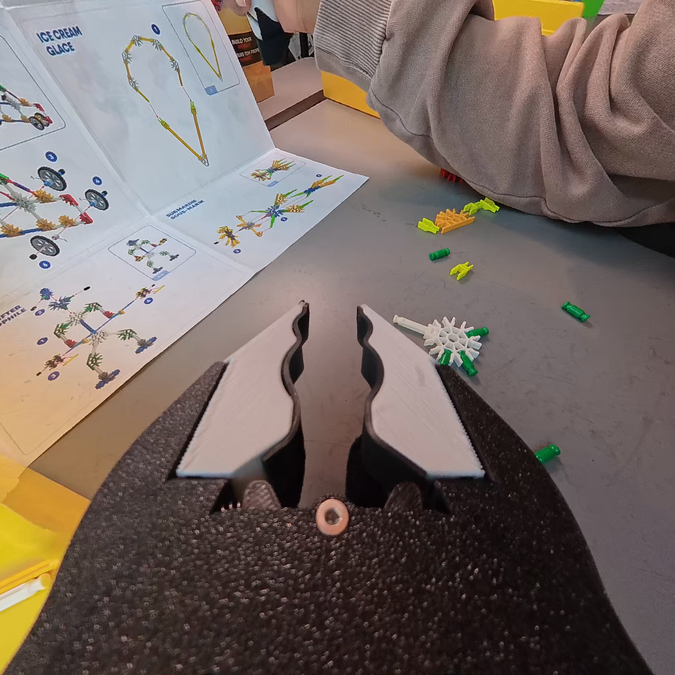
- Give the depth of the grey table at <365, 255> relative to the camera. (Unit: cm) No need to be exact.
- Roughly 26 cm
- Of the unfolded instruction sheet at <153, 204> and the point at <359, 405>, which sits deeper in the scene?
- The unfolded instruction sheet at <153, 204>
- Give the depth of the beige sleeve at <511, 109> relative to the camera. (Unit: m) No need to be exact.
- Roughly 0.22 m
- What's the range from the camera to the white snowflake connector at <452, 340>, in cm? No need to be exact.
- Roughly 20 cm
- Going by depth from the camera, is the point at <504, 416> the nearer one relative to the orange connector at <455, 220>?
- Yes
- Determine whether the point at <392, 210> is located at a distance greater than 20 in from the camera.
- No
